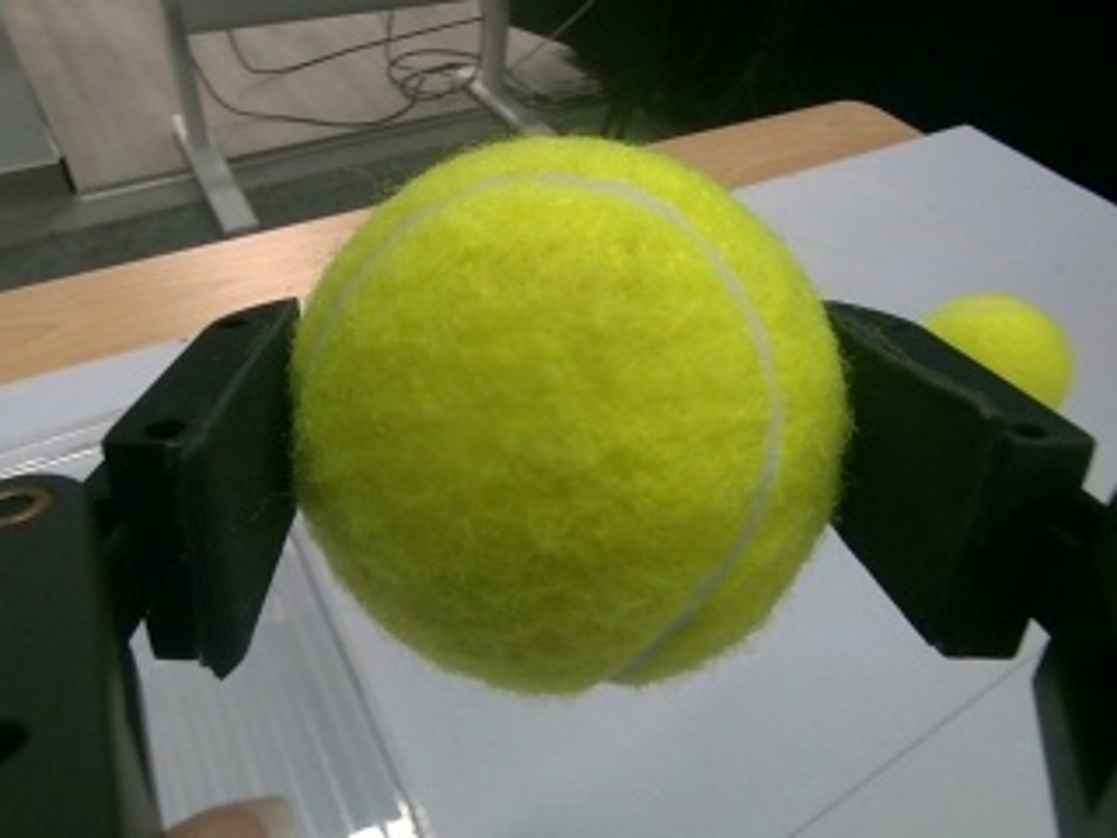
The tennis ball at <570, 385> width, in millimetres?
67
